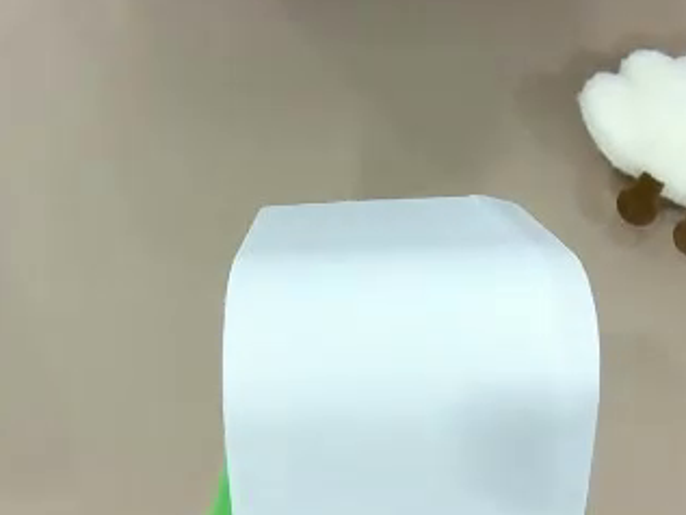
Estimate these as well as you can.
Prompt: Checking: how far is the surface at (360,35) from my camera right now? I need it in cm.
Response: 36.0 cm

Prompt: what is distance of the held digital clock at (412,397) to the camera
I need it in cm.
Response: 9.0 cm

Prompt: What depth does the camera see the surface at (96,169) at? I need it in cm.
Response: 34.8 cm

